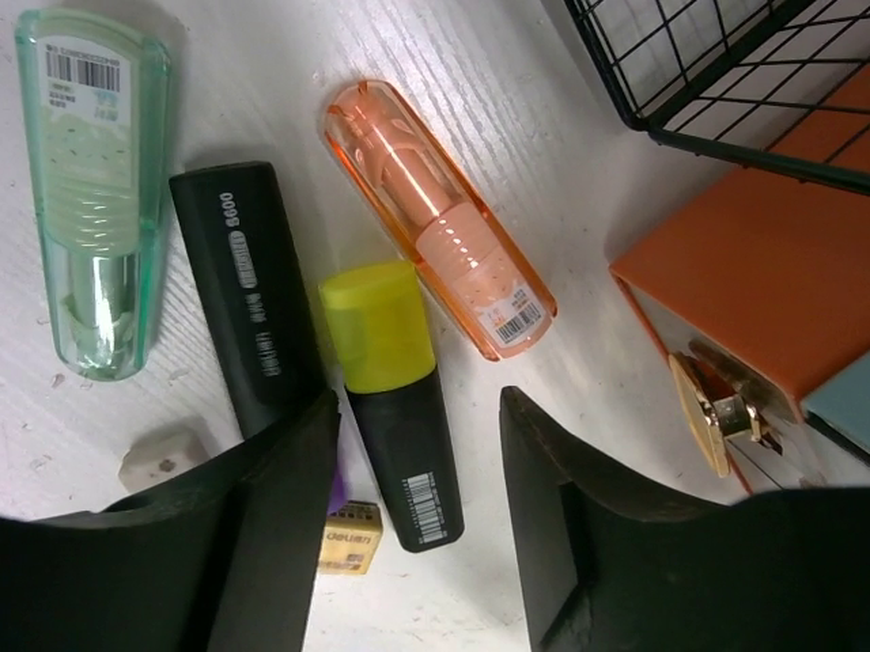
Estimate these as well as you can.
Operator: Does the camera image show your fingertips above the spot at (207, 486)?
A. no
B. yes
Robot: B
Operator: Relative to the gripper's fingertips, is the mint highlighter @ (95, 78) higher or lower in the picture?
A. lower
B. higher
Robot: B
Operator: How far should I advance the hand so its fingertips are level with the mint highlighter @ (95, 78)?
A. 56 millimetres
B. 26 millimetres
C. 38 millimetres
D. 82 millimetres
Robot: B
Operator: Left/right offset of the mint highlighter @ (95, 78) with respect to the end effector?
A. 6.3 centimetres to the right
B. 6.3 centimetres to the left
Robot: B
